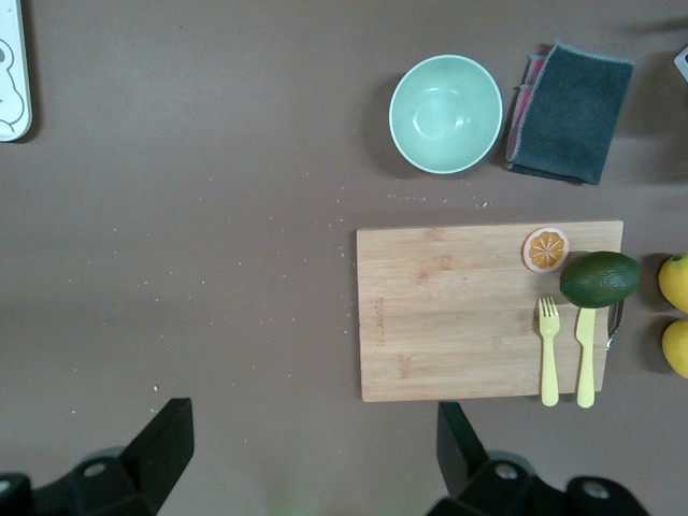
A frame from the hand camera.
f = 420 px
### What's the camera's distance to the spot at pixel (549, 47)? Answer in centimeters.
The spot at pixel (549, 47) appears at a camera distance of 47.1 centimetres.

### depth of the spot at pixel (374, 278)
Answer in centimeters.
Looking through the camera, the spot at pixel (374, 278) is about 52.3 centimetres away.

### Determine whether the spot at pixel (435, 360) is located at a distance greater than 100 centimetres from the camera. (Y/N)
N.

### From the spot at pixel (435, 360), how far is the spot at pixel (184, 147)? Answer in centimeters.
The spot at pixel (435, 360) and the spot at pixel (184, 147) sit about 41.5 centimetres from each other.

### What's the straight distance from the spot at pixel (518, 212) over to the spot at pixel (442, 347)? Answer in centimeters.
From the spot at pixel (518, 212) to the spot at pixel (442, 347) it is 19.8 centimetres.

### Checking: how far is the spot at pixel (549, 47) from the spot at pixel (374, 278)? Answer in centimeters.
The distance of the spot at pixel (549, 47) from the spot at pixel (374, 278) is about 33.6 centimetres.

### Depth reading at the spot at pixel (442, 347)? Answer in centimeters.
From the viewpoint of this photo, the spot at pixel (442, 347) is 54.6 centimetres away.

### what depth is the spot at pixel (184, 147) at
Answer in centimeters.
Looking through the camera, the spot at pixel (184, 147) is about 49.6 centimetres away.

